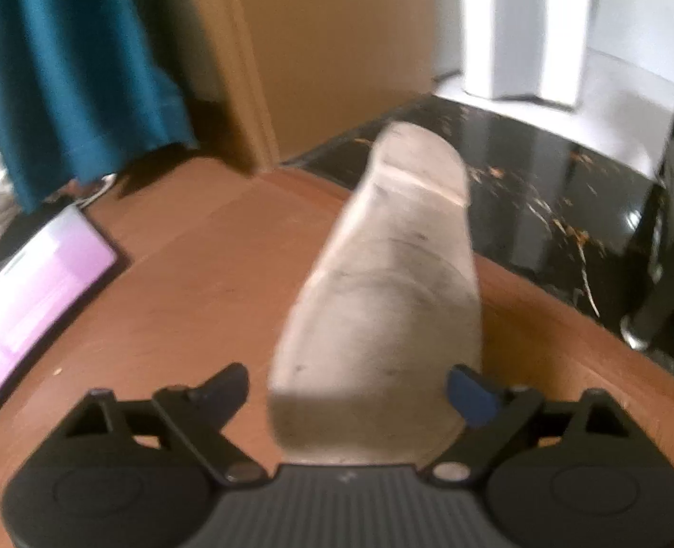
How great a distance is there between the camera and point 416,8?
1.198 ft

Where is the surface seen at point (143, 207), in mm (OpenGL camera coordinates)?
(-234, 81, -375)

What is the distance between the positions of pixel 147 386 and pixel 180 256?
127 millimetres

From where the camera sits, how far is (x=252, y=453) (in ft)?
0.557

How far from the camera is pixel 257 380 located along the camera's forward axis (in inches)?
7.91

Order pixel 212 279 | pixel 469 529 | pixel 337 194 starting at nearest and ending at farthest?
pixel 469 529 < pixel 212 279 < pixel 337 194

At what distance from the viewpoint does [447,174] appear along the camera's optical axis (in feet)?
0.734

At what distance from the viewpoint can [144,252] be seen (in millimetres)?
310

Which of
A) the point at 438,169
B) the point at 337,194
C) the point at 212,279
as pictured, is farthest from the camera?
the point at 337,194

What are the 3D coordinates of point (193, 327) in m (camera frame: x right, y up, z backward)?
(-0.103, -0.038, -0.236)

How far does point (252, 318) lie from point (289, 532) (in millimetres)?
197

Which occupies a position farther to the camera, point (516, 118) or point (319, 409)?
point (516, 118)

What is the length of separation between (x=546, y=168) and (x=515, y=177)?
0.049 m

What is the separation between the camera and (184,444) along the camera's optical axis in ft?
0.218

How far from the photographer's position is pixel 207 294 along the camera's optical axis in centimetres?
25.7

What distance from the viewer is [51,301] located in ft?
0.871

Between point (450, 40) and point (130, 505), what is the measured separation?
0.615m

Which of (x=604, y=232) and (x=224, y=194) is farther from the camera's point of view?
(x=224, y=194)

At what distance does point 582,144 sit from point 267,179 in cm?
39.7

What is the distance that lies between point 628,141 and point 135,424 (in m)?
0.621

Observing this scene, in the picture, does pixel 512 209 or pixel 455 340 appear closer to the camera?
pixel 455 340

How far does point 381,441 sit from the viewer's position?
0.410 ft

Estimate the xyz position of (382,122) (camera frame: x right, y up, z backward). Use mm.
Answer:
(57, 193, -418)
